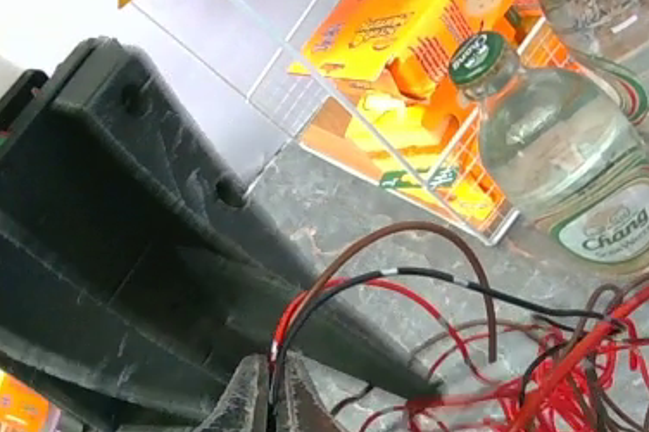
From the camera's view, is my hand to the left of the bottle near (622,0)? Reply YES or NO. YES.
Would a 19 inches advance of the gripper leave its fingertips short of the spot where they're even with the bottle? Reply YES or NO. NO.
